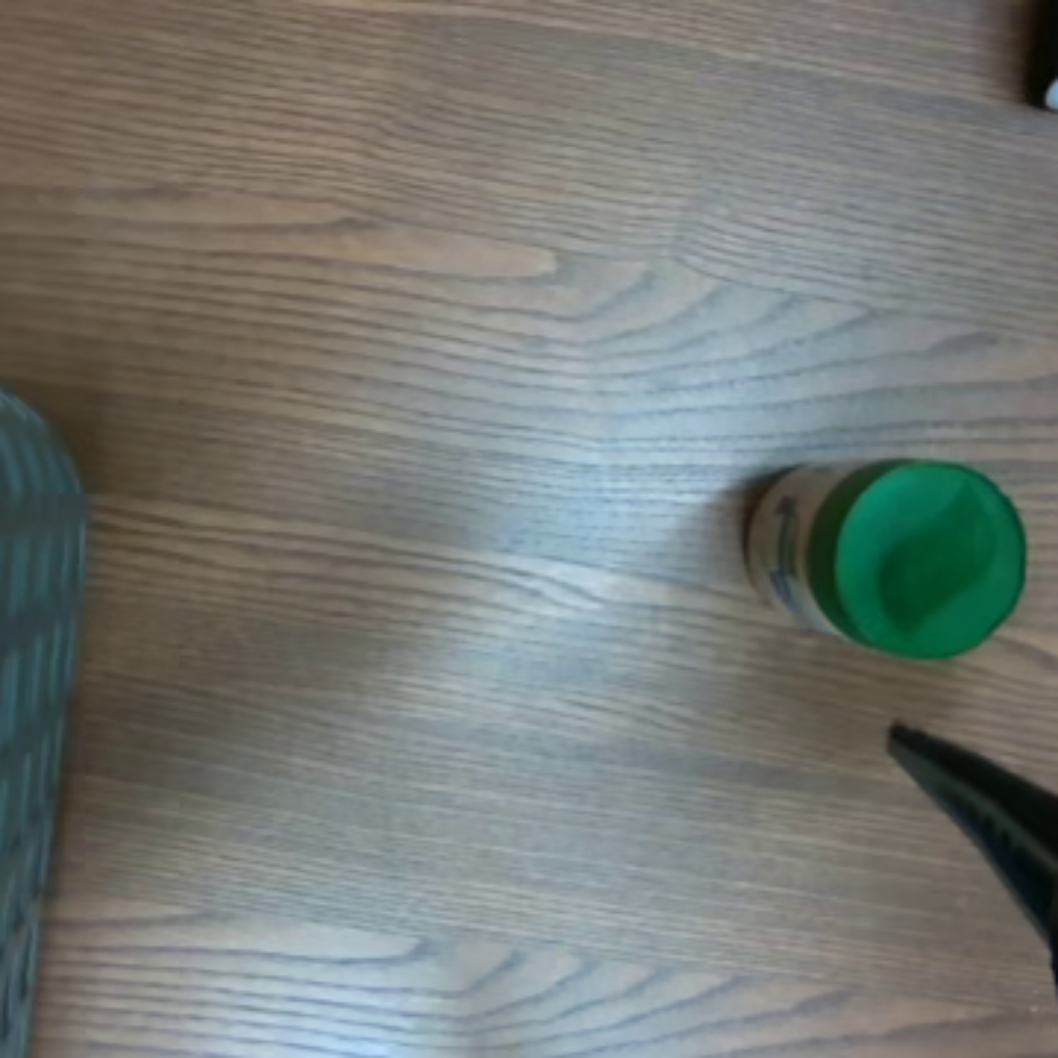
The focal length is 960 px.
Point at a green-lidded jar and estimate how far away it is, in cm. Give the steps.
Position in the image: (889, 548)
Edge pixels: (886, 462), (886, 650)
Size in the image = 650 - 462 = 188 px
True size ≈ 6.1 cm
Depth = focal length × true size / size in the image = 960 × 6.1 / 188 = 31.1 cm
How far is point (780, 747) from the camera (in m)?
0.397
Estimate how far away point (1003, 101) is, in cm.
38.7
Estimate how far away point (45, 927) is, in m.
0.384
